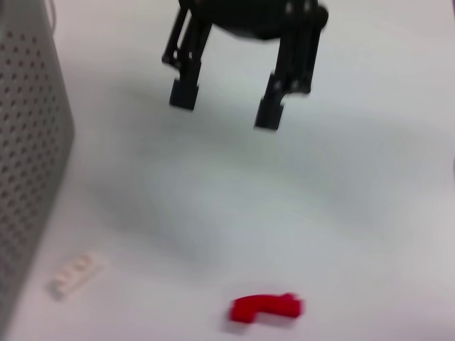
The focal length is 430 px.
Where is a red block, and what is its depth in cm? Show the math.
Pixel: (266, 309)
Endpoints: (229, 312), (302, 303)
Span in the image = sqrt((302 - 229)^2 + (312 - 303)^2) = 74 px
True span ≈ 4.9 cm
Distance = focal length * true span / span in the image = 430 * 4.9 / 74 = 28.5 cm
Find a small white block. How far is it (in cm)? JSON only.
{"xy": [72, 275], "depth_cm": 29.2}
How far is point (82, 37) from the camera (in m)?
0.429
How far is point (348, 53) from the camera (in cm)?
45.2
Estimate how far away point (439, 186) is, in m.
0.367
